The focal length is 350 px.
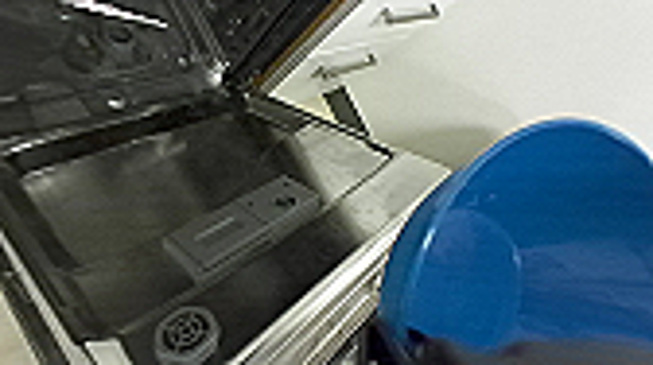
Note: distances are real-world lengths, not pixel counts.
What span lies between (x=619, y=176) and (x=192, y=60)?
0.690 metres

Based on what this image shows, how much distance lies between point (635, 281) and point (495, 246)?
0.070 meters

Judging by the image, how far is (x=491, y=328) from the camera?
0.203 m

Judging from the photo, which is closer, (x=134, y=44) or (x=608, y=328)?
(x=608, y=328)

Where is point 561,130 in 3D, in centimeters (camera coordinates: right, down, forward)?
(11.1, -2.5, 16.6)

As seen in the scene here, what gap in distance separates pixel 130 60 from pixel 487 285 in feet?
2.166

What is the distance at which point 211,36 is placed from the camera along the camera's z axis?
704mm

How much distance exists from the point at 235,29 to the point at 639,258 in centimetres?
75.6

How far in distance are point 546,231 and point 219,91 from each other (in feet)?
2.110

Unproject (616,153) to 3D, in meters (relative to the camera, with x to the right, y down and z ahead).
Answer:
(0.146, -0.015, 0.177)

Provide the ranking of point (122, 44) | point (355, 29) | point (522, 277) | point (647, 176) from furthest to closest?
1. point (355, 29)
2. point (122, 44)
3. point (522, 277)
4. point (647, 176)

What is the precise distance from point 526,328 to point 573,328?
0.077 ft

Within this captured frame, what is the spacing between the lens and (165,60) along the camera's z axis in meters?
0.656

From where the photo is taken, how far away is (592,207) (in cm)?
19.8

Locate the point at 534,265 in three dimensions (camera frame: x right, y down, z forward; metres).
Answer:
(0.129, 0.052, 0.219)

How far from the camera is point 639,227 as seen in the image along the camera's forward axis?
187mm

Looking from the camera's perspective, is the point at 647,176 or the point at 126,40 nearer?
the point at 647,176

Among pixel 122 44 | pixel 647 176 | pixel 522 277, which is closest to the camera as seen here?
pixel 647 176

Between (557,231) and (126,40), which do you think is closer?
(557,231)

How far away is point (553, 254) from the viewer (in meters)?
0.213

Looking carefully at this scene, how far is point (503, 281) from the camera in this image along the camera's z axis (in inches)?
8.43

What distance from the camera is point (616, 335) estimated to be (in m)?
0.186

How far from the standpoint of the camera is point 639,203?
18.3cm
